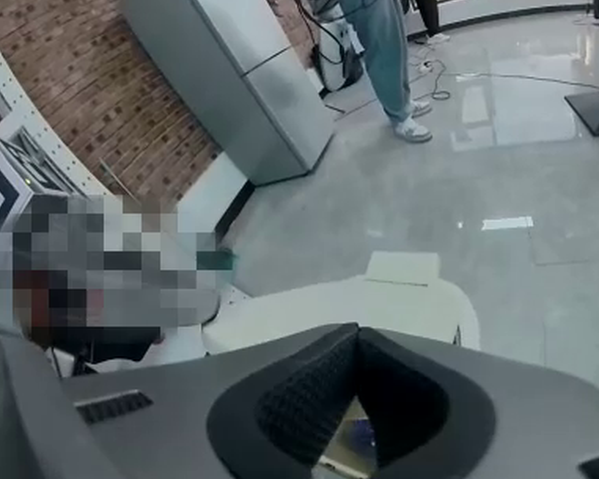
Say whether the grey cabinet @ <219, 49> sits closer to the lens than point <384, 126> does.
Yes
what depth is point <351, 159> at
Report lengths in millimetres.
1274mm
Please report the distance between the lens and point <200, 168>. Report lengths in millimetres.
1493mm
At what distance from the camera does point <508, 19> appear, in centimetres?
142.1cm
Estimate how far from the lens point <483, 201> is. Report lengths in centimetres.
64.3cm
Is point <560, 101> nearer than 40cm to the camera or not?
No
